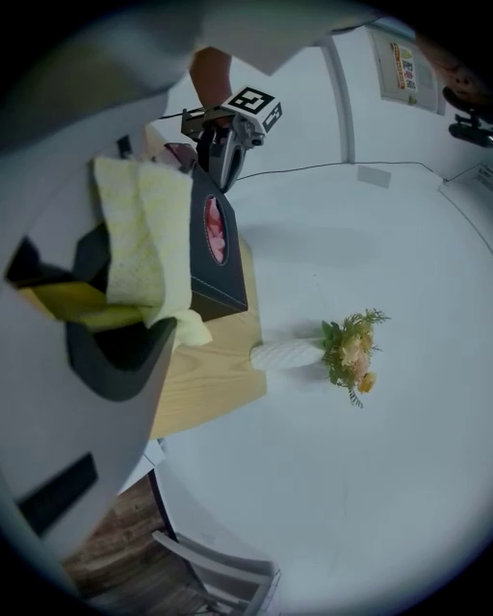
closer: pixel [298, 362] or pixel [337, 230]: Pixel [298, 362]
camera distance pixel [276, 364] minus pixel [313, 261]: -17.9 centimetres
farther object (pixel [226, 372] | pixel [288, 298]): Pixel [288, 298]
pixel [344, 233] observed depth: 50.3 centimetres
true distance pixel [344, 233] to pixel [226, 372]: 68.0 centimetres
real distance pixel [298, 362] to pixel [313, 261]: 39.9 centimetres
